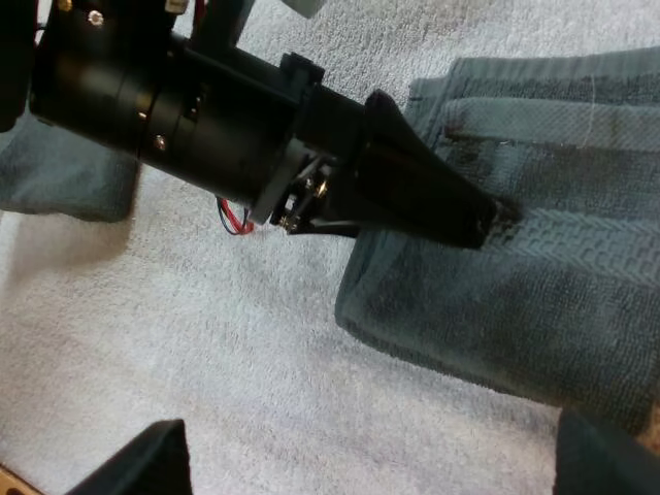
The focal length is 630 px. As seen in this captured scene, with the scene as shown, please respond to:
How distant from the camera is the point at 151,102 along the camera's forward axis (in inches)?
8.61

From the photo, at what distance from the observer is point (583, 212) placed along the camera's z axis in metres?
0.279

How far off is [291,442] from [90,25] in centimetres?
23.5

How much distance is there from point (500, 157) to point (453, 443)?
0.140 m

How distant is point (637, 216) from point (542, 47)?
0.097 m

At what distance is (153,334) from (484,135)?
0.253 meters

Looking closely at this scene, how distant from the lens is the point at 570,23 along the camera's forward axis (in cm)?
30.2

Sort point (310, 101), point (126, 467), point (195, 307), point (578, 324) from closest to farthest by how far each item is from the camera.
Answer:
point (126, 467), point (310, 101), point (578, 324), point (195, 307)

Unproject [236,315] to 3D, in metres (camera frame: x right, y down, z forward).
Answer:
(-0.062, 0.036, 0.388)

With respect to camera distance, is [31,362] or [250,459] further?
[31,362]

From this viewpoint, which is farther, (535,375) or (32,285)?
(32,285)

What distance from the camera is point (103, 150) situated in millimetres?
450

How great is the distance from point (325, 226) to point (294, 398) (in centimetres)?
13.2

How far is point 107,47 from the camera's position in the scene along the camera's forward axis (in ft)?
0.685

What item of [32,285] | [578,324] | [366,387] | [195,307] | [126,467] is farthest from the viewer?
[32,285]

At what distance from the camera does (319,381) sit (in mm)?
346

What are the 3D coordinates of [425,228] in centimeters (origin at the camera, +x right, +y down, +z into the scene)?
(3.6, -1.2, 25.5)

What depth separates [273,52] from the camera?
1.349 feet

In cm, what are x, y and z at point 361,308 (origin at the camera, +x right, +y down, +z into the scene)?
(1.2, 2.7, 32.7)

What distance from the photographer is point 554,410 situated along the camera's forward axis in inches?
10.90

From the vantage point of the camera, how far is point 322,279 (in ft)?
1.169

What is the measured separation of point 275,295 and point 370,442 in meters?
0.103

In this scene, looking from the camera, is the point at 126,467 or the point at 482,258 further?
the point at 482,258
